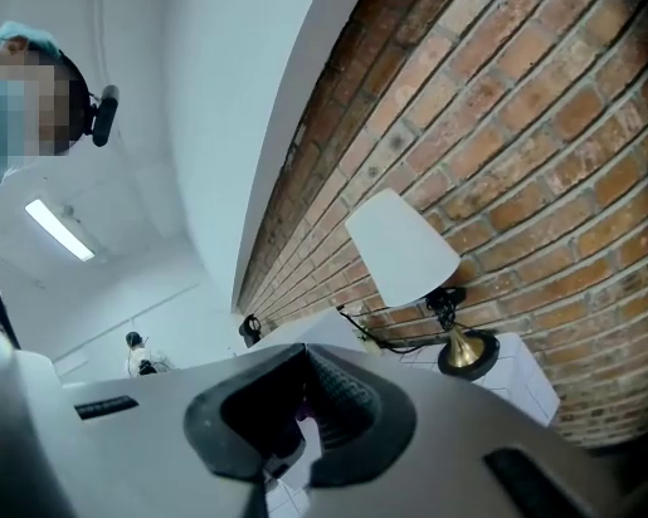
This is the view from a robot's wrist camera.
ok so the lamp located at (403, 252) and the surface at (190, 248), which one is further away from the camera in this shot The farther one is the surface at (190, 248).
depth from camera for the surface at (342, 76) It's 33 cm away.
Can you tell how far the surface at (180, 247) is from the camera? The surface at (180, 247) sits about 280 cm away.
How far do you reckon the surface at (190, 248) is from the lamp located at (403, 252)? Roughly 356 cm.
Taking the surface at (201, 172) as the closer one, how much farther is the surface at (206, 345)? Just about 156 cm.
Quick one: depth of the surface at (195, 223)? Its depth is about 172 cm.
What depth would a depth sensor at the camera report for the surface at (162, 145)? The camera is 135 cm from the surface at (162, 145).
Distance, the surface at (162, 145) to the surface at (201, 172)? The distance is about 124 cm.
